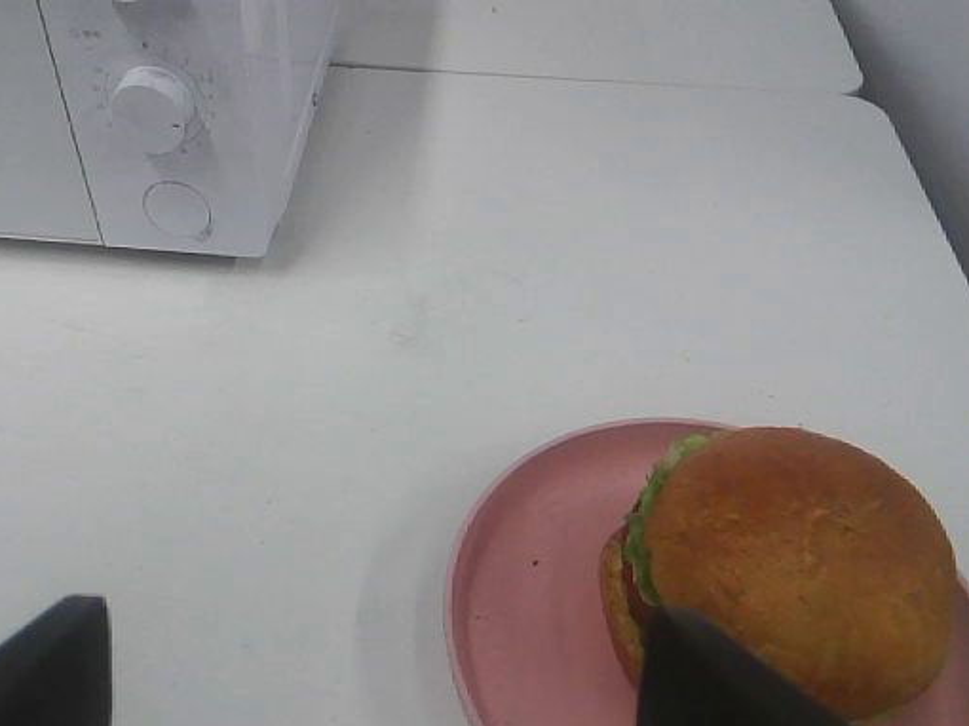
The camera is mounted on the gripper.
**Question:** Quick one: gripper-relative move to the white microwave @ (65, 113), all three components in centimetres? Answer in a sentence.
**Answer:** It needs 15 centimetres left, 5 centimetres up and 39 centimetres forward.

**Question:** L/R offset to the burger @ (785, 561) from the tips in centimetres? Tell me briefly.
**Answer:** About 12 centimetres right.

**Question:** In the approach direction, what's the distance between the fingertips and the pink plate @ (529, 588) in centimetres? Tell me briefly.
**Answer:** About 24 centimetres, forward only.

